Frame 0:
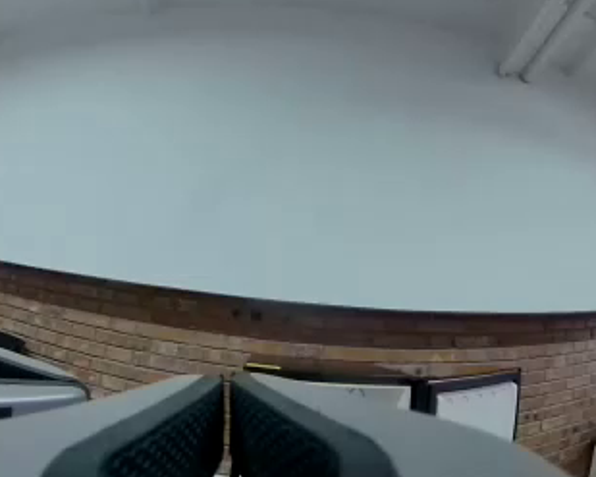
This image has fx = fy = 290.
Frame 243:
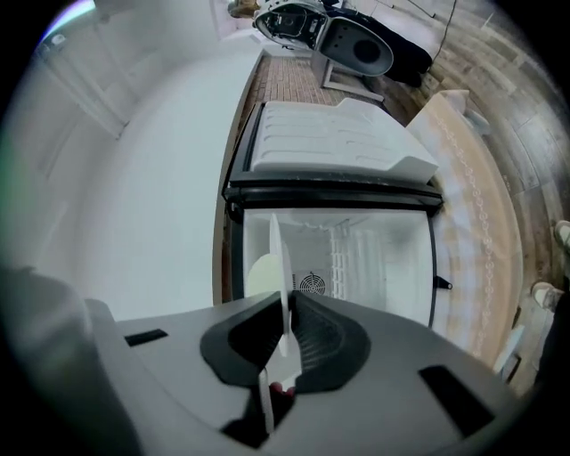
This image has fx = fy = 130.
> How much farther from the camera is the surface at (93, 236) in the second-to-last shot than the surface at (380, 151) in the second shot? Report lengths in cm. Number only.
65.6
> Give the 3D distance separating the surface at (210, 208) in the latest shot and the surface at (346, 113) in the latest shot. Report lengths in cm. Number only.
61.6
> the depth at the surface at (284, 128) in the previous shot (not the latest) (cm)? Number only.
116.3
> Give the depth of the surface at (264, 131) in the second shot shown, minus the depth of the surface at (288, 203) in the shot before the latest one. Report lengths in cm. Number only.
-80.5
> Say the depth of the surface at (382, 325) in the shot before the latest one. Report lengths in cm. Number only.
111.0
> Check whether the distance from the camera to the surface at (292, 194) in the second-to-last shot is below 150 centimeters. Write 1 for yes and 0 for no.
1
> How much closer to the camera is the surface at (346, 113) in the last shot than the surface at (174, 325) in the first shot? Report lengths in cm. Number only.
65.1
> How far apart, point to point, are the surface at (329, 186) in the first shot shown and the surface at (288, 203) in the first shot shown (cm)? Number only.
17.2
